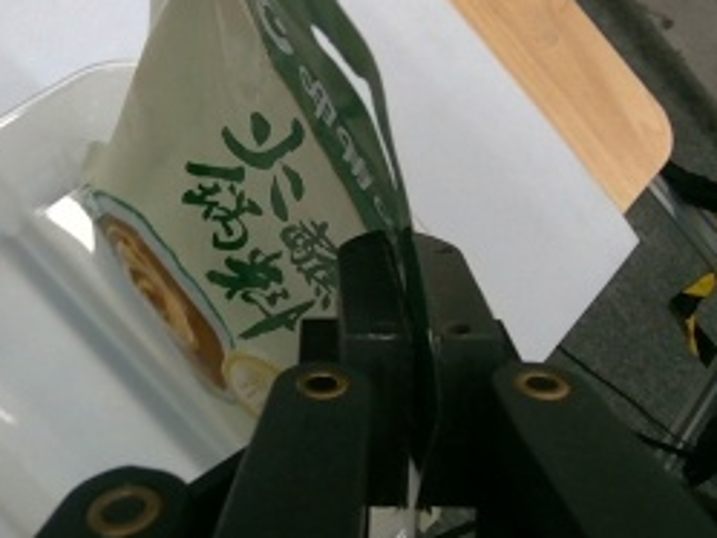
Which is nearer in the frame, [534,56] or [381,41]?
[381,41]

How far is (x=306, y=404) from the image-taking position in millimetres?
68

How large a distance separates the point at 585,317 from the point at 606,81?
2.630ft

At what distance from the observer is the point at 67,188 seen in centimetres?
21.6

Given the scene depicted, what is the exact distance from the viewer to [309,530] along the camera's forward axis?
2.02 inches

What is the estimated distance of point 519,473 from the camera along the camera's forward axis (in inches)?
2.55

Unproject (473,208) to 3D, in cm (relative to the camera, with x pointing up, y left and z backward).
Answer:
(2.7, -5.0, -27.6)

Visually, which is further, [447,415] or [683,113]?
[683,113]

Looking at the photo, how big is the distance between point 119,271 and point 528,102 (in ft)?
0.659

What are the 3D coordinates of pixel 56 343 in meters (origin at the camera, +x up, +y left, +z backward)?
(-0.025, 0.101, -0.207)

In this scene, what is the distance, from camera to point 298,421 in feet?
0.213

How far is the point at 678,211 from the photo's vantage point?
46.25 inches

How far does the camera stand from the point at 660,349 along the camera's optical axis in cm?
112.8

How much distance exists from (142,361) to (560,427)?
0.589 ft

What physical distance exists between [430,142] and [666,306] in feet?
3.380

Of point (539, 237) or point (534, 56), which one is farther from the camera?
point (534, 56)

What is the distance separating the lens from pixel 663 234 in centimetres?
118.1
